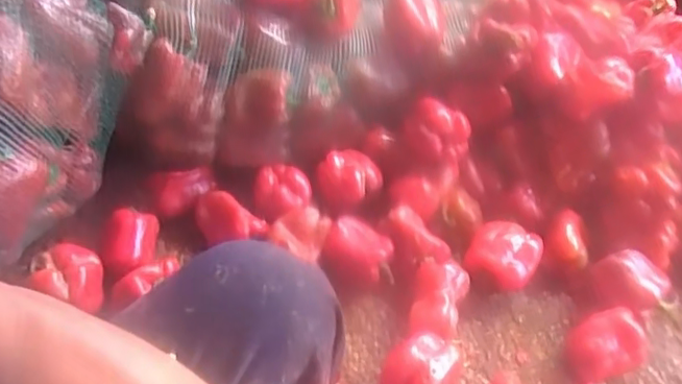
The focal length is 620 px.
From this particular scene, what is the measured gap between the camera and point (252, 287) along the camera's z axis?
1.293ft

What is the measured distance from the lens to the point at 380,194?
0.988m

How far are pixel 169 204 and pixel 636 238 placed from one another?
0.705m

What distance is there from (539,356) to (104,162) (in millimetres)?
710

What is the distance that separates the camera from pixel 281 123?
999 millimetres

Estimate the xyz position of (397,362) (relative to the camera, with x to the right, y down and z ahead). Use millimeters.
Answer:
(67, 197, 729)

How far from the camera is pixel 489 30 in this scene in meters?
0.971

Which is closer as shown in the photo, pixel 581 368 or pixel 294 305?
pixel 294 305

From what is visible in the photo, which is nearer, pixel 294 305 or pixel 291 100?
pixel 294 305

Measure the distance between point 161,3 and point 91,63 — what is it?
0.183 m

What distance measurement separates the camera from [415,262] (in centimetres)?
85.3

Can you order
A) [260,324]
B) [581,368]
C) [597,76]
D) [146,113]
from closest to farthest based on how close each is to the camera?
[260,324] → [581,368] → [597,76] → [146,113]

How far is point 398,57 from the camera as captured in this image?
1.070m

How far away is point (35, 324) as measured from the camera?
0.351 meters

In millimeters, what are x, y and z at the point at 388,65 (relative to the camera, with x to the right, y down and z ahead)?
(84, -221, 1069)

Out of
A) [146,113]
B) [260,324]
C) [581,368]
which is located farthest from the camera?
[146,113]

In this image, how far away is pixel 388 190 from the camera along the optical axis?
3.196 feet

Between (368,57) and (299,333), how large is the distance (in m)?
0.787

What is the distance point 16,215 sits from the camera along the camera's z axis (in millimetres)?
800

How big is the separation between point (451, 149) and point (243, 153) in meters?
0.328

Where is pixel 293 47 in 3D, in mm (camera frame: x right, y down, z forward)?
(-75, -235, 1001)

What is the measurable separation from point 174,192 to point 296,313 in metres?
0.669

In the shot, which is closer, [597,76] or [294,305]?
[294,305]
